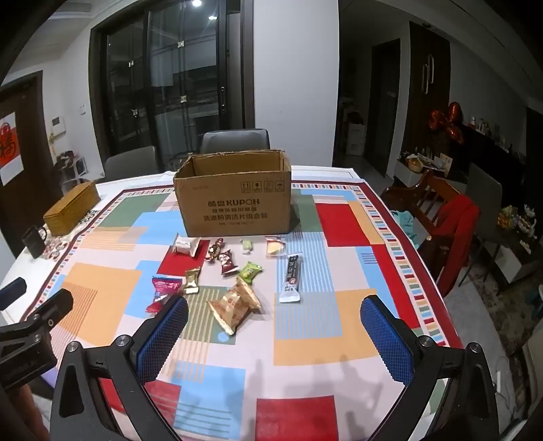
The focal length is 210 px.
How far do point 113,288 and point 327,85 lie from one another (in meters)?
1.57

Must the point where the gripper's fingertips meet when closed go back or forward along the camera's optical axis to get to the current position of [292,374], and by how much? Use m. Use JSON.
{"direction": "forward", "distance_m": 0.100}

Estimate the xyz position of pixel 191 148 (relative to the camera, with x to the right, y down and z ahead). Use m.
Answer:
(-0.697, -0.724, 1.569)

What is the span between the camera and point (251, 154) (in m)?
0.48

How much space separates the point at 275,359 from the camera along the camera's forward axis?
247mm

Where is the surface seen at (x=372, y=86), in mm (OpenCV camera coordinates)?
(1569, -2347, 2459)

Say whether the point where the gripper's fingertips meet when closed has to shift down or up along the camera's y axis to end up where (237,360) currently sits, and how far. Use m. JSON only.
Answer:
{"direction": "down", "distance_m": 0.136}

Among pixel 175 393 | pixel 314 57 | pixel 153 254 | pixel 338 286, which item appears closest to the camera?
pixel 175 393

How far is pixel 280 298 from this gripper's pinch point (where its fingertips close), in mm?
208

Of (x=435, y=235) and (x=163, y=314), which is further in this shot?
(x=435, y=235)

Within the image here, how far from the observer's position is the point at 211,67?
1.14 meters

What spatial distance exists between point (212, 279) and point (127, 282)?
186mm

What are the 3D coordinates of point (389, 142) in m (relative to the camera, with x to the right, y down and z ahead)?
(1.569, -1.252, 2.362)

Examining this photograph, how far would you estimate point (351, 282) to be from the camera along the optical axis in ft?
1.15

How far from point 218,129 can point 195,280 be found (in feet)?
4.87

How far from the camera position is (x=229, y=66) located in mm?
1150

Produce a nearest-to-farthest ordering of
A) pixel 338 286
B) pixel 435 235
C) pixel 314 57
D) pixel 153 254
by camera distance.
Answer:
pixel 338 286
pixel 153 254
pixel 435 235
pixel 314 57

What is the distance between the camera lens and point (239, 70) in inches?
45.77

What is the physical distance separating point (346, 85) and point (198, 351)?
4147mm

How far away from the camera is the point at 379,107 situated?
248.8 cm

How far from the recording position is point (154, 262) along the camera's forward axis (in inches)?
15.19

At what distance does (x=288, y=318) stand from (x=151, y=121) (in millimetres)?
1874

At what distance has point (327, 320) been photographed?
29.4 cm

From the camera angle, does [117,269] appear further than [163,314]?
Yes

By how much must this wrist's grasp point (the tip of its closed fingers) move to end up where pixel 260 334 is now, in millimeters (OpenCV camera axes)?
(-22, 109, 149)

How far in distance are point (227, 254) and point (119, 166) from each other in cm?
95.4

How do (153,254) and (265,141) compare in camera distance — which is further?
(265,141)
